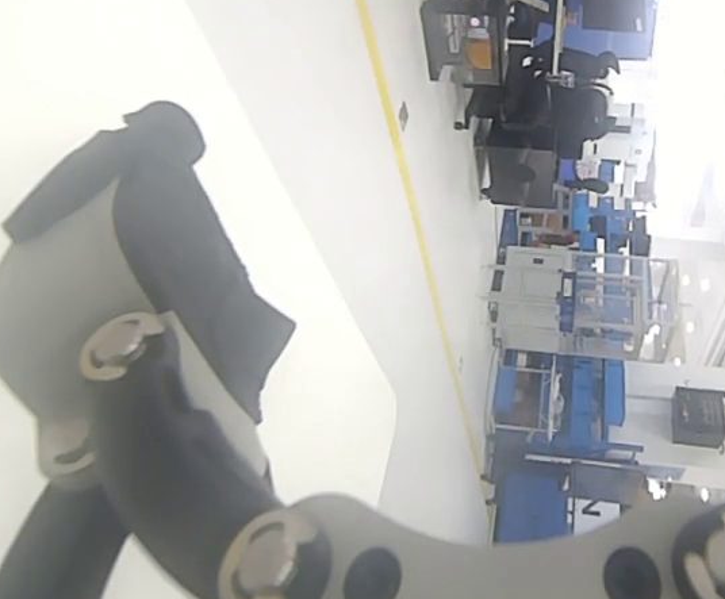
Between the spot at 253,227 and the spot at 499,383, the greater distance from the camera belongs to the spot at 499,383.
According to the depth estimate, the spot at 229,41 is 5.1 ft from the camera.
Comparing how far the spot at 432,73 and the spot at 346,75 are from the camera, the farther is the spot at 432,73.
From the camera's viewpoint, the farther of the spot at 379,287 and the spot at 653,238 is the spot at 653,238.
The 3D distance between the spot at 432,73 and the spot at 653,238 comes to 13.7 ft.
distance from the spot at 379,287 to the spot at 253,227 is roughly 7.6 ft
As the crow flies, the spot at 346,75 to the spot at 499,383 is 13.8 ft.
